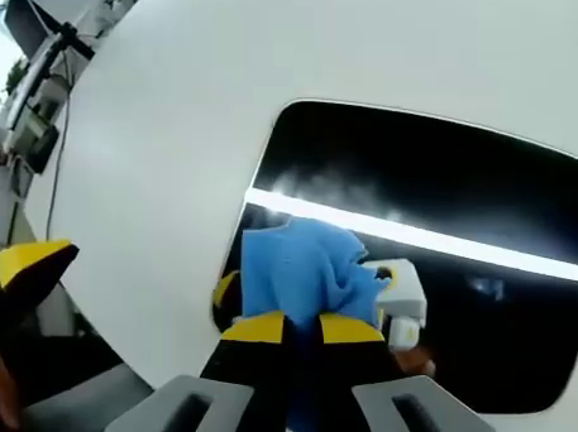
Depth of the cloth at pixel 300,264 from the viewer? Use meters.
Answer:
Around 0.112 m.
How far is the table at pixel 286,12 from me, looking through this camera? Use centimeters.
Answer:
Depth: 20.9 cm.
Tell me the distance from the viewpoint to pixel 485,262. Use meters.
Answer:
The camera is 0.109 m from pixel 485,262.
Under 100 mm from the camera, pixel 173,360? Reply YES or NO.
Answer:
NO
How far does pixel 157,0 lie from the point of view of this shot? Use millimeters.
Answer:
Roughly 369 mm.
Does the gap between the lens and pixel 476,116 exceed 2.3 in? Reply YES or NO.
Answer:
YES
